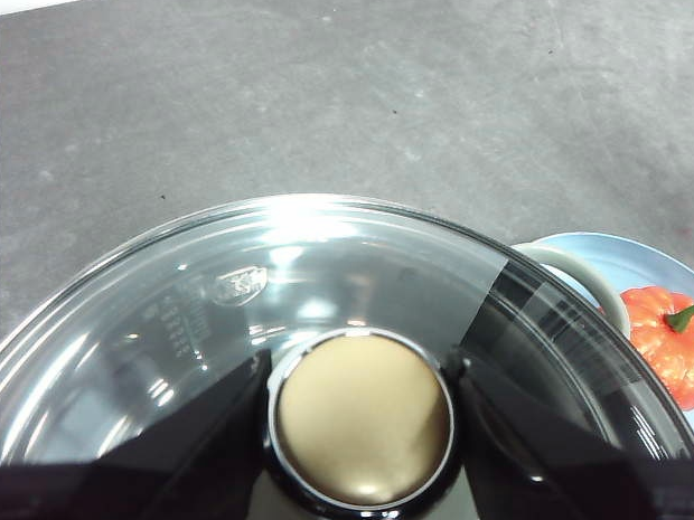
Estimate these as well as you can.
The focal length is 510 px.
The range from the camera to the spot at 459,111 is 0.51 meters.
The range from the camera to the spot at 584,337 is 0.20 meters.
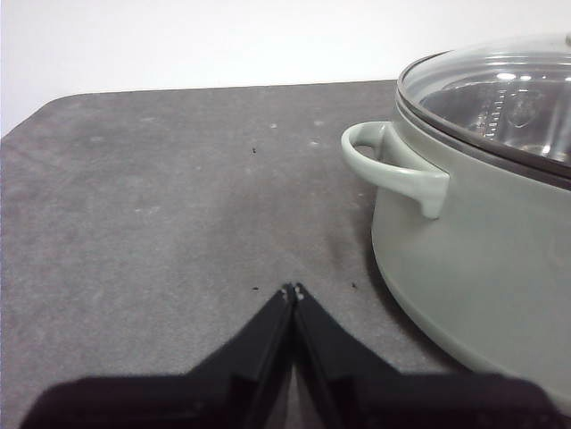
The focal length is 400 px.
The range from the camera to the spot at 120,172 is 0.47 meters.
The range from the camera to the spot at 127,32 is 0.69 meters.
